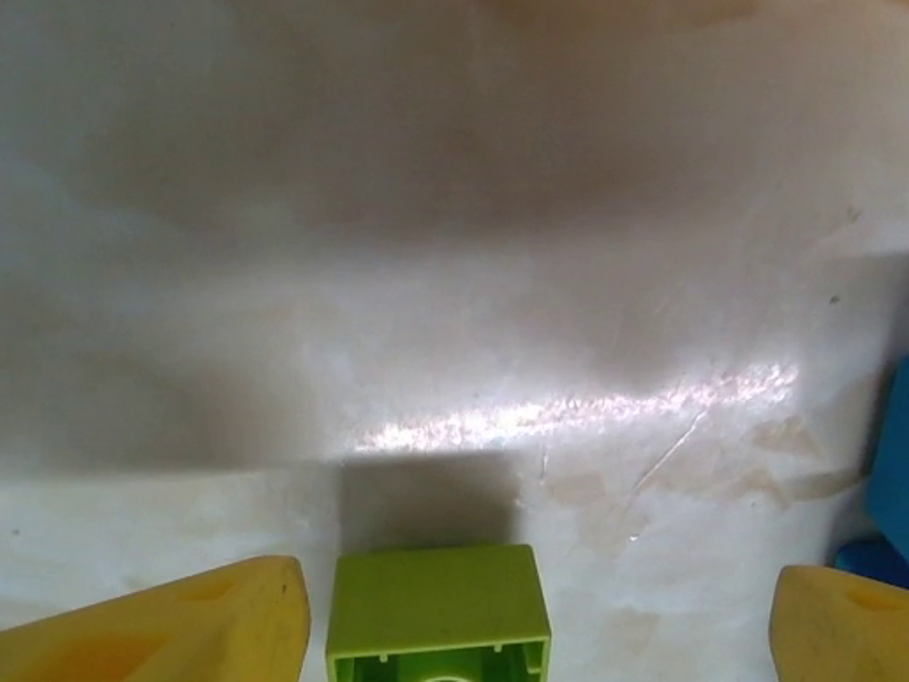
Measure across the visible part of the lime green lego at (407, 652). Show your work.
Real size ≈ 3.1 cm
Opposite edges: (326, 652), (548, 652)
Apparent size = 548 - 326 = 222 px
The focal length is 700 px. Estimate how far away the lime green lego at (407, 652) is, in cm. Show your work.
Distance = focal length · real size / apparent size = 700 · 3.1 / 222 = 9.8 cm
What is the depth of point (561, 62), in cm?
8.7
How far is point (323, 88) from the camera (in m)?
0.084
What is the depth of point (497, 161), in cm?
9.1
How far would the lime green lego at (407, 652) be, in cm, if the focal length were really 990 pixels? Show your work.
Distance = focal length · real size / apparent size = 990 · 3.1 / 222 = 13.8 cm
